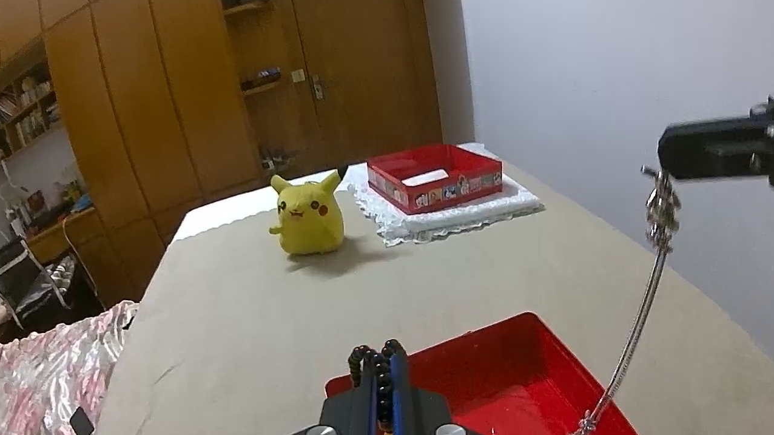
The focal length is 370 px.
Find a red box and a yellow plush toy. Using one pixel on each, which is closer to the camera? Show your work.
Red box: at (472, 175), depth ≈ 75.4 cm
Yellow plush toy: at (310, 216), depth ≈ 64.5 cm
Compare the depths: 64.5 < 75.4
Answer: yellow plush toy
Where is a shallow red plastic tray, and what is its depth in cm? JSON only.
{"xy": [509, 380], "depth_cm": 40.6}
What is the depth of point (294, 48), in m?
2.187
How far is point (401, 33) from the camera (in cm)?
231.9
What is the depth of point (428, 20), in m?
2.266
